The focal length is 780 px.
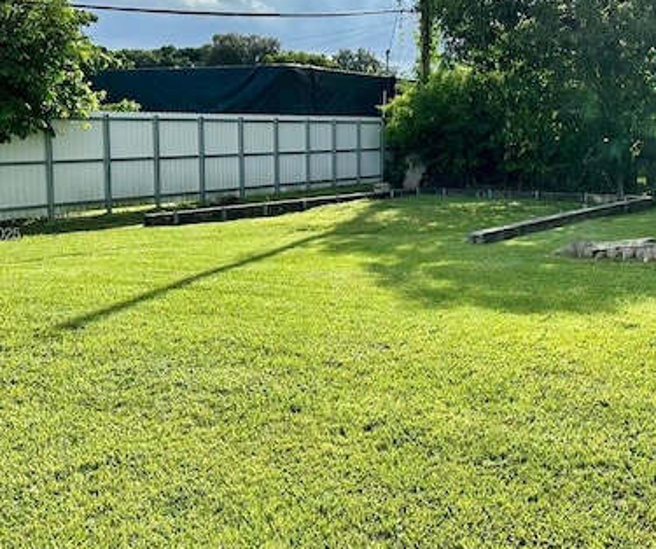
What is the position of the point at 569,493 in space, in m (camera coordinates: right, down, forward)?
(0.80, 0.72, 2.56)

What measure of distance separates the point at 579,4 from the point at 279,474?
14.2 meters

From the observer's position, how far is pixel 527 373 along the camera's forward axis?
12.0ft

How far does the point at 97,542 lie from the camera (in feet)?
7.79

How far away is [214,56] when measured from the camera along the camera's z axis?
44219 mm

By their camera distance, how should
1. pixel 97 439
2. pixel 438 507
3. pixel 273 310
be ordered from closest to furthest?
pixel 438 507 → pixel 97 439 → pixel 273 310

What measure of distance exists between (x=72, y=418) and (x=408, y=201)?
468 inches

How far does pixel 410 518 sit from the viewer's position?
245 centimetres

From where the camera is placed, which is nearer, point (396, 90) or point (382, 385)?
point (382, 385)

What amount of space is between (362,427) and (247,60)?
4253 cm

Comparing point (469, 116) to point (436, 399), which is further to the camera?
point (469, 116)

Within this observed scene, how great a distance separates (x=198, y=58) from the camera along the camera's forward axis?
4473 centimetres

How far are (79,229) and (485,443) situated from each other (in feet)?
29.4

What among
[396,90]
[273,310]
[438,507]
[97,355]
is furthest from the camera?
[396,90]

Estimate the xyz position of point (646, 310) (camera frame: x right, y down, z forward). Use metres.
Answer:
(2.04, 0.23, 4.89)

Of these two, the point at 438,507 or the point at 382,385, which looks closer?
the point at 438,507

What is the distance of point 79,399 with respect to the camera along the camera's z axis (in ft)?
11.4

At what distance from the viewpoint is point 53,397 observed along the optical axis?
351cm

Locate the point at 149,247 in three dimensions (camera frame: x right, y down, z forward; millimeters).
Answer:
(-1877, -292, 8280)

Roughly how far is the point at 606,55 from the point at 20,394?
13787mm

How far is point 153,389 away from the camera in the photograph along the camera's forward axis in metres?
3.59

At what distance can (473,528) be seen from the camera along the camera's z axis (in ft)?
7.80

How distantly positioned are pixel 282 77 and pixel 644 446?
52.4 ft
